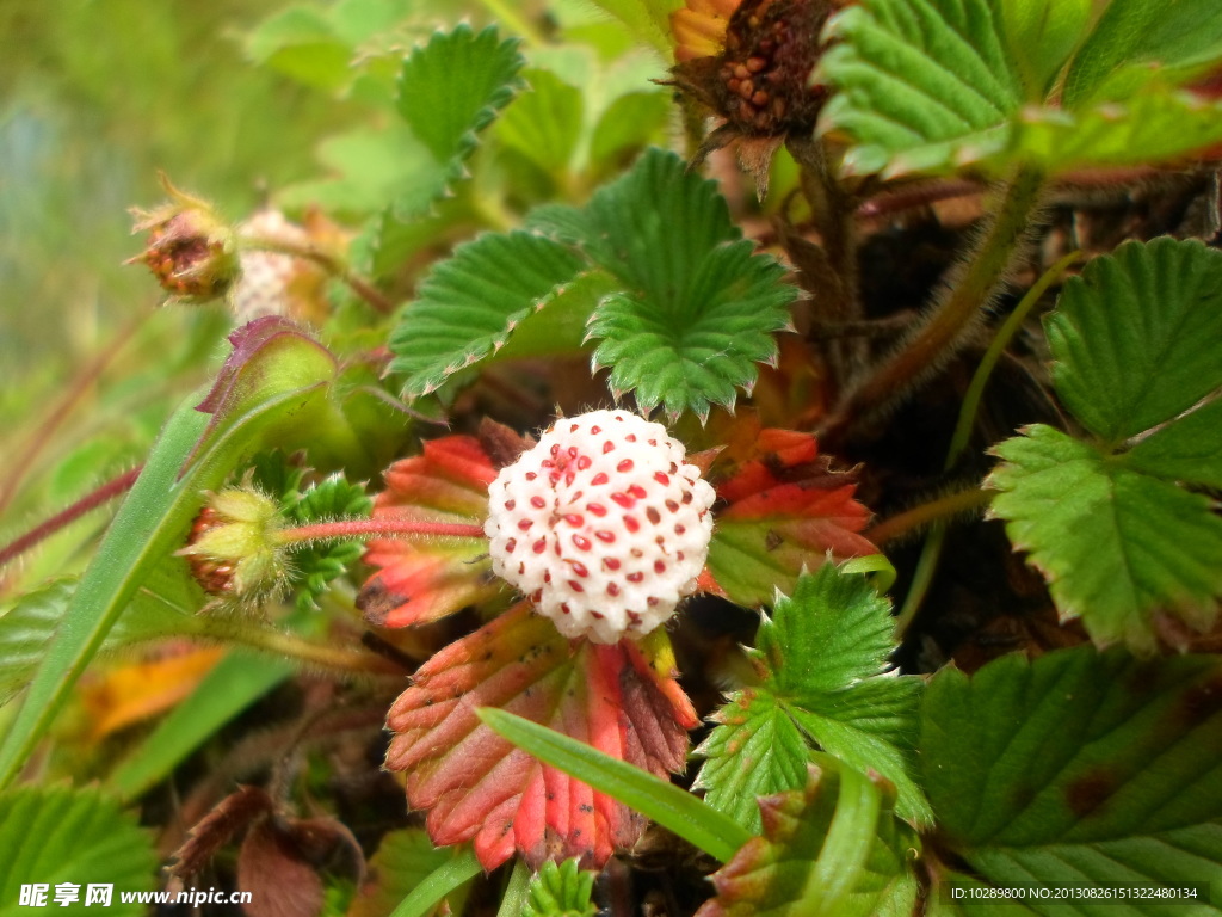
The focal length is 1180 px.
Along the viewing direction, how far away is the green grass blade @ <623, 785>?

66 millimeters

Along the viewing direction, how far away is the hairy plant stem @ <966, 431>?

82 millimeters

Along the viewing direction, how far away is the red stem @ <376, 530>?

76 millimeters

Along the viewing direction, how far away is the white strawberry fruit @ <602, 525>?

68 millimeters

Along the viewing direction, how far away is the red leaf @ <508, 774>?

75 millimeters

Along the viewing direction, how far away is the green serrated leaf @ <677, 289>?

85 millimeters

